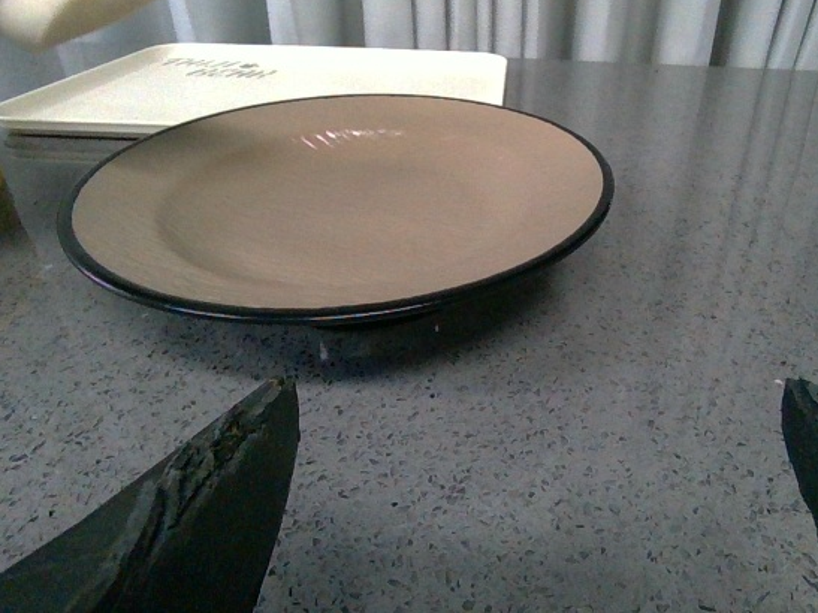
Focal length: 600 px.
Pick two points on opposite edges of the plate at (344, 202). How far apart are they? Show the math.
True size ≈ 19.7 cm
Edge pixels: (62, 213), (607, 213)
Size in the image = 607 - 62 = 545 px
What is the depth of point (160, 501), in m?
0.069
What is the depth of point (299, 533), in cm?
15.9
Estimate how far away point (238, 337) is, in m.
0.230
